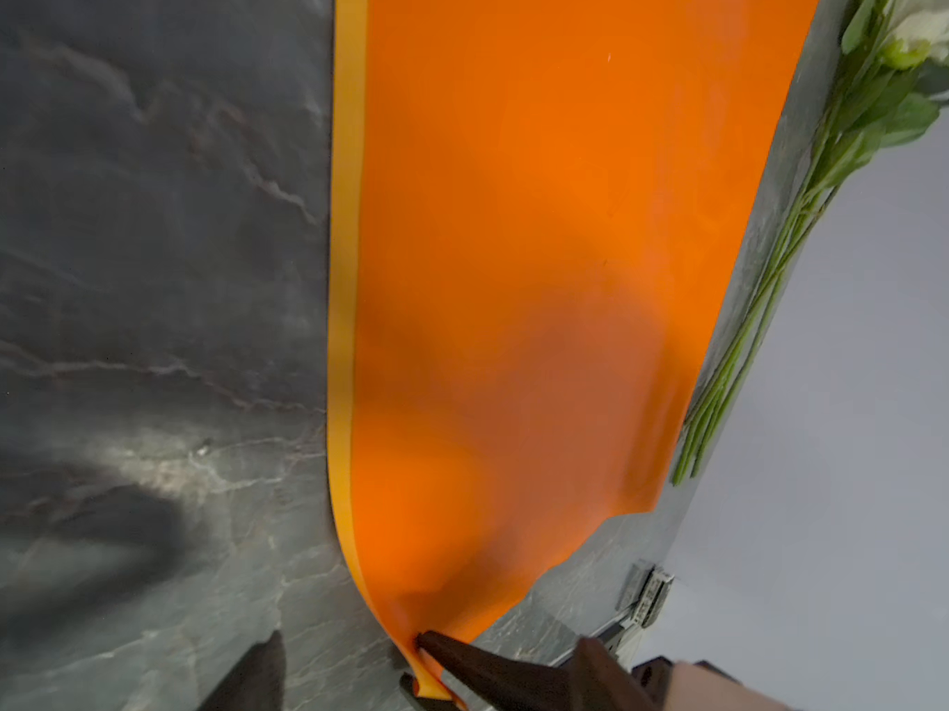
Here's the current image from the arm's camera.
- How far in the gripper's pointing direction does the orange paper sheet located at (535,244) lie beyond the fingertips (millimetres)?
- 96 millimetres
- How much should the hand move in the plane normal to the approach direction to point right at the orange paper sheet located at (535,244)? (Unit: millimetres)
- right 41 millimetres and up 62 millimetres
